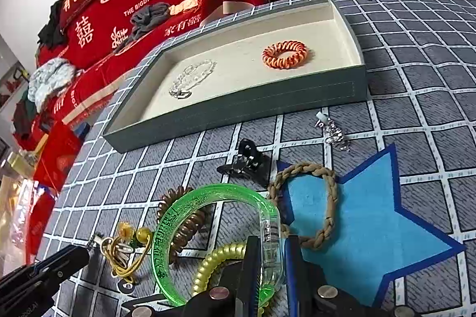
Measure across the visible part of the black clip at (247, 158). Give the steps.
Real span ≈ 2.6 cm
Edge pixels: (242, 177), (253, 142)
Apparent span = sqrt((253 - 242)^2 + (177 - 142)^2) = 37 px
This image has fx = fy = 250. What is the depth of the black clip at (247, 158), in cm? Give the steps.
Depth = focal length * real span / apparent span = 250 * 2.6 / 37 = 17.6 cm
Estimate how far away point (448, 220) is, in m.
0.12
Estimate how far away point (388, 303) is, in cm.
11.1
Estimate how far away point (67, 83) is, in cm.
147.4
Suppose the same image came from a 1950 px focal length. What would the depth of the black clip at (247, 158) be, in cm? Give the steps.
Depth = focal length * real span / apparent span = 1950 * 2.6 / 37 = 137.0 cm
